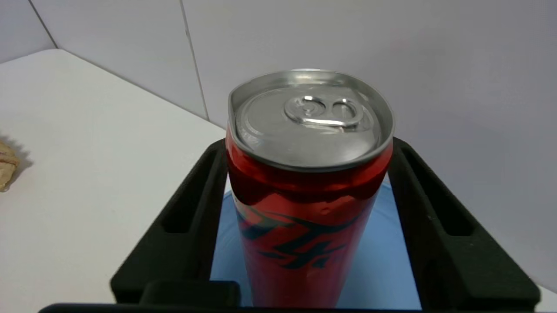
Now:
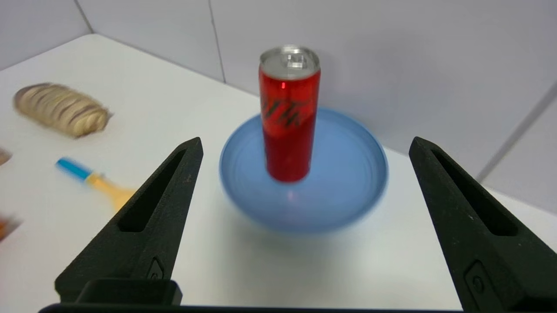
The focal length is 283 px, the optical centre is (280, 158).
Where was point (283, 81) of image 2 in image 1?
[290, 173]
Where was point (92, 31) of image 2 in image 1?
[55, 46]
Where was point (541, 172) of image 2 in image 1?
out of view
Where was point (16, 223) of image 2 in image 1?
out of view
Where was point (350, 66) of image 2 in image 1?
[416, 113]
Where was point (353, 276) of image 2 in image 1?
out of view
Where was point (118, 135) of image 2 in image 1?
[28, 198]
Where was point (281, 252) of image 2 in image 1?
out of view
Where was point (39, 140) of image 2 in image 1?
out of view
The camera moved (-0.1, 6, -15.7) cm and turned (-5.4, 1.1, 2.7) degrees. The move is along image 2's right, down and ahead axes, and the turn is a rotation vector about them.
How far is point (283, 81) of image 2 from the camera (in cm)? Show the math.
Same point in image 1: (290, 173)
Lens distortion: small
Without the rotation = (290, 173) rotated by (5.4, -1.1, -2.7) degrees = (285, 146)
Shift in y = 146 − 81 = 65 px
Pixels from centre = 146 − 158 = -12 px
Depth = (focal length × move down − pixels from centre × move ahead) / shift = (283 × 6 − (-12) × (-15.7)) / 65 = (1698 − 188.4) / 65 = 1509.6 / 65 = 23.2 cm
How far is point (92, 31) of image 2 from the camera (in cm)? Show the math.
Same point in image 1: (55, 46)
Lens distortion: small
Without the rotation = (55, 46) rotated by (5.4, -1.1, -2.7) degrees = (30, 23)
Shift in x = 30 − 92 = -62 px
Pixels from centre = 30 − 280 = -250 px
Depth = (focal length × move right − pixels from centre × move ahead) / shift = (283 × (-0.1) − (-250) × (-15.7)) / (-62) = (-28.3 − 3925) / (-62) = -3953.3 / (-62) = 63.8 cm
